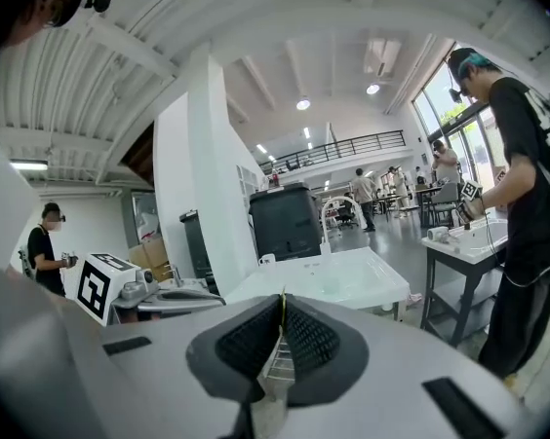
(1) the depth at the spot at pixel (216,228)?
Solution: 82 centimeters.
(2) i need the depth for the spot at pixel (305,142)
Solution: 595 centimeters.
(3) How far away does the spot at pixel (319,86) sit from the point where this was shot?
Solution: 419 centimeters.
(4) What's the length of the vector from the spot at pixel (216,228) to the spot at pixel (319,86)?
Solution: 631 centimeters.
